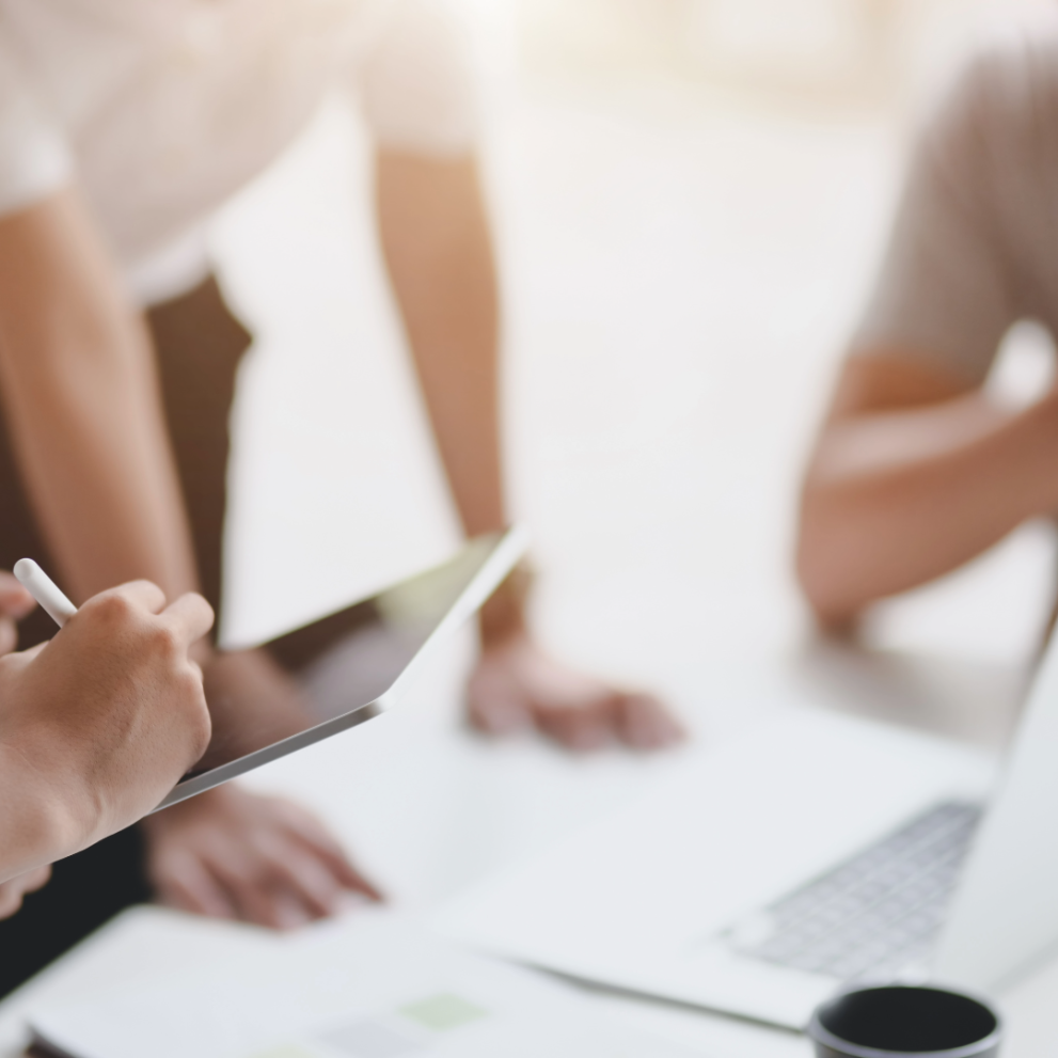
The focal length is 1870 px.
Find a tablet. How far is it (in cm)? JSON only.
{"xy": [350, 662], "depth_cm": 87.8}
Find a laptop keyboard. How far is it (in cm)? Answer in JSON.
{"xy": [869, 902], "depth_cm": 107.0}
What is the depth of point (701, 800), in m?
1.238
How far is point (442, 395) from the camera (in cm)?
142.2
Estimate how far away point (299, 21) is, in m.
1.248
